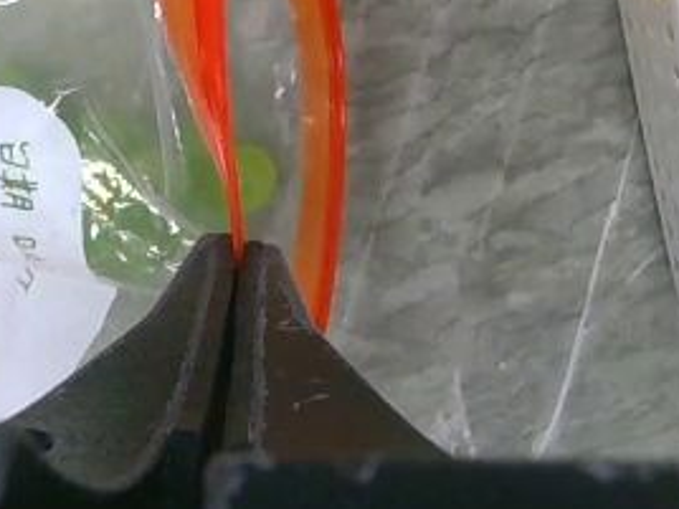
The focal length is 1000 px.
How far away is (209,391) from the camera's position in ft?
0.302

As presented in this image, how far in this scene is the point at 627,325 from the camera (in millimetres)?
341

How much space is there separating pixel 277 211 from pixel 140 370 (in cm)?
21.5

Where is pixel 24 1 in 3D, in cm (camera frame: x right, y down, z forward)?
(-9.2, -7.4, 28.0)

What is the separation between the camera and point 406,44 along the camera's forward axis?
0.304 m

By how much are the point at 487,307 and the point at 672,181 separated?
7.2cm

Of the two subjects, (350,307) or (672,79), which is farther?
(350,307)

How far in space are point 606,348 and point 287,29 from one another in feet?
0.496

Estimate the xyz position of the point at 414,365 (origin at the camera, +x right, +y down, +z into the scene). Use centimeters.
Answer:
(2.4, 3.6, 33.0)

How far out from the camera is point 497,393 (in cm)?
33.8

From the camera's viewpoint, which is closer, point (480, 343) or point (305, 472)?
point (305, 472)

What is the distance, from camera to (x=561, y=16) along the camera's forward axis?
0.310 m

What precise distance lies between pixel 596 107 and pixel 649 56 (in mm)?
39

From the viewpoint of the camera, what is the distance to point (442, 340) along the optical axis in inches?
13.00

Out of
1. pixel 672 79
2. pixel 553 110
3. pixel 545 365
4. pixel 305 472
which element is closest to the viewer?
pixel 305 472

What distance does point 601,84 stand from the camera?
1.045 feet

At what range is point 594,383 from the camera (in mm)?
344

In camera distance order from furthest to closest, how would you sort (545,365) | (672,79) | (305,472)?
(545,365) > (672,79) > (305,472)

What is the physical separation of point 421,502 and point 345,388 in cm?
5.9

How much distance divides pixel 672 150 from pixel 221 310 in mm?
201

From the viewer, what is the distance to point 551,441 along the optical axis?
0.346 m

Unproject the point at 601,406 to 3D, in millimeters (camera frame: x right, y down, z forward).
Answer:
(88, 50, 347)
